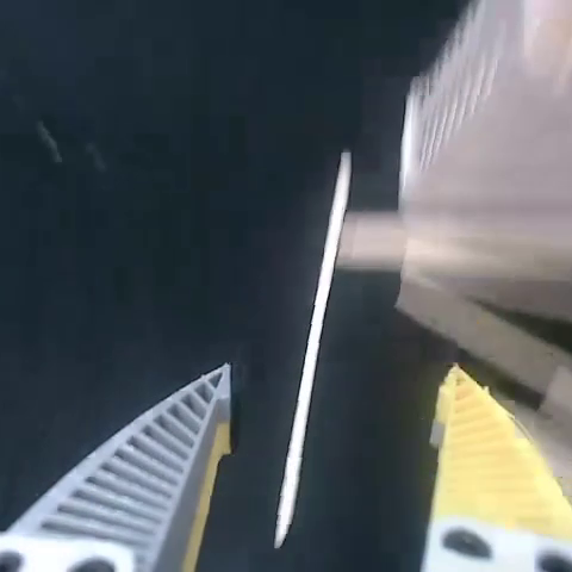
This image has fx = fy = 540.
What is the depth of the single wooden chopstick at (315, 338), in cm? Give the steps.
True span ≈ 23.1 cm
Opposite edges: (279, 547), (348, 151)
Span in the image = √((348 − 279)² + (547 − 151)²) = 402 px
Depth = focal length × true span / span in the image = 540 × 23.1 / 402 = 31.0 cm
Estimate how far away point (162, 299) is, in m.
0.32
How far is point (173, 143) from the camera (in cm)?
34.6
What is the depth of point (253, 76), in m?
0.35
